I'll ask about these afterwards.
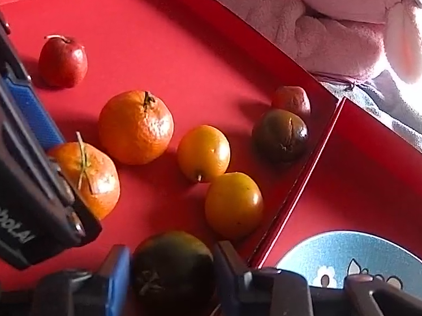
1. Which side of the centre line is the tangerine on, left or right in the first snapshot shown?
left
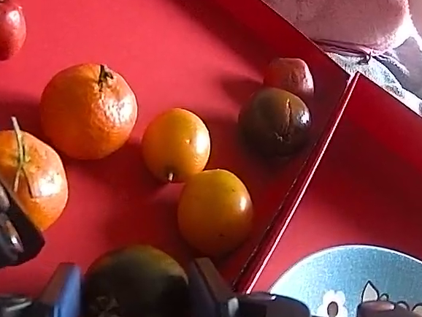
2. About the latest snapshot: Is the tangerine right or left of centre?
left
